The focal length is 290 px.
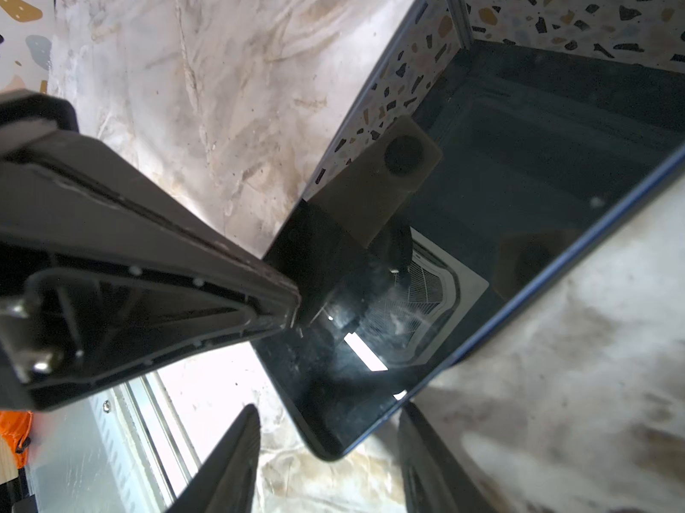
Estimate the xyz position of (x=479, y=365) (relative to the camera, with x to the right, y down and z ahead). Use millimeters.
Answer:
(40, 30, 87)

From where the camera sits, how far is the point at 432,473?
0.221 feet

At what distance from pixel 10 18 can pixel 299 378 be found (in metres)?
0.596

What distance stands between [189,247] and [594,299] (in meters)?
0.104

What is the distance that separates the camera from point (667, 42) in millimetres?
65

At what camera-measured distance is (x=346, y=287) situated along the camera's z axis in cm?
9.8

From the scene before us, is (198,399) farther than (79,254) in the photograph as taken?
Yes

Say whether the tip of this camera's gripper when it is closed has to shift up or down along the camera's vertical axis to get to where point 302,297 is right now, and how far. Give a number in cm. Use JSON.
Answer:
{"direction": "up", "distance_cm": 3.5}

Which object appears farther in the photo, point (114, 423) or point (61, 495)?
point (61, 495)

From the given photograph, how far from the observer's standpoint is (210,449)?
0.550 ft

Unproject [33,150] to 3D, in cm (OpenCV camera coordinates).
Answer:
(-7.6, -2.4, 6.7)

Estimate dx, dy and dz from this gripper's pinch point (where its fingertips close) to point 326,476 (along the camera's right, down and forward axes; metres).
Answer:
(-0.002, 0.036, 0.025)

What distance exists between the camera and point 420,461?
7.4cm

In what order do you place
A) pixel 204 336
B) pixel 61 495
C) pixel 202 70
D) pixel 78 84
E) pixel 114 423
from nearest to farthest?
pixel 204 336, pixel 202 70, pixel 114 423, pixel 78 84, pixel 61 495

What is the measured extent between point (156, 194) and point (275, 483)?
13.3 centimetres

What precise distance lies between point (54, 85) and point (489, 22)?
0.504m

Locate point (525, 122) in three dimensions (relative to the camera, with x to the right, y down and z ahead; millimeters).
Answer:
(49, -34, 79)

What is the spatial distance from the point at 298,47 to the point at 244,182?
62 mm

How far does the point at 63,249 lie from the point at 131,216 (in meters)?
0.018

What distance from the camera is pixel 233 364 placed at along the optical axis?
153mm

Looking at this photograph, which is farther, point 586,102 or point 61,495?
point 61,495

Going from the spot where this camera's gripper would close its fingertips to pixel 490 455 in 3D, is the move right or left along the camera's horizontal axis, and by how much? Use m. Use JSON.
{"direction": "right", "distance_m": 0.048}

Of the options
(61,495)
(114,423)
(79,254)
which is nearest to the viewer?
(79,254)

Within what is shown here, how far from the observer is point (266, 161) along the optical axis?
13.5 centimetres

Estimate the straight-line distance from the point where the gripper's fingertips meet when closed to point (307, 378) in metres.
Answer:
0.014

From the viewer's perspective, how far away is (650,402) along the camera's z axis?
68 millimetres

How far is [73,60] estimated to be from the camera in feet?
0.979
